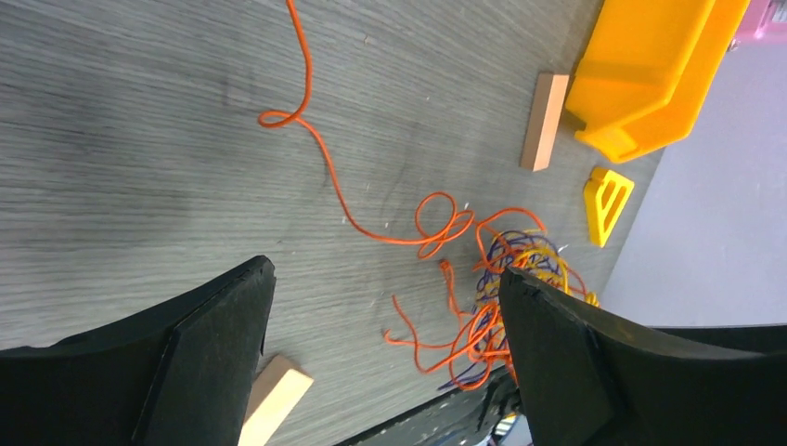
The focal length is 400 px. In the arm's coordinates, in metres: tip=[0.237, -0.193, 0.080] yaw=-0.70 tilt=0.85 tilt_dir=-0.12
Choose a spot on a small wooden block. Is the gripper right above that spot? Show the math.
Small wooden block: pixel (553, 83)
Where the gripper would land: (287, 216)
Error right in the image ≈ 0.221 m
Error up in the image ≈ 0.046 m
Image right, in the arm's axes = (cos(yaw), sin(yaw)) = (cos(-0.70), sin(-0.70)) = (0.765, -0.644)
Image up, in the arm's axes = (-sin(yaw), cos(yaw)) = (0.644, 0.765)
Move = error right × image right + error up × image up = 0.221 × (0.765, -0.644) + 0.046 × (0.644, 0.765) = (0.199, -0.107) m
New position = tip + move = (0.237, -0.193) + (0.199, -0.107) = (0.436, -0.300) m
Length of the move = √(0.199² + (-0.107)²) = 0.226 m
Lined up (within 0.02 m)? 0.226 ≥ 0.02, so no
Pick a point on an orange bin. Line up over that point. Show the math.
Orange bin: pixel (660, 41)
Where the gripper would land: (287, 216)
Error right in the image ≈ 0.284 m
Error up in the image ≈ 0.076 m
Image right, in the arm's axes = (cos(yaw), sin(yaw)) = (cos(-0.70), sin(-0.70)) = (0.765, -0.644)
Image up, in the arm's axes = (-sin(yaw), cos(yaw)) = (0.644, 0.765)
Move = error right × image right + error up × image up = 0.284 × (0.765, -0.644) + 0.076 × (0.644, 0.765) = (0.266, -0.125) m
New position = tip + move = (0.237, -0.193) + (0.266, -0.125) = (0.503, -0.318) m
Length of the move = √(0.266² + (-0.125)²) = 0.294 m
Lined up to begin with (within 0.02 m)? 0.294 ≥ 0.02, so no
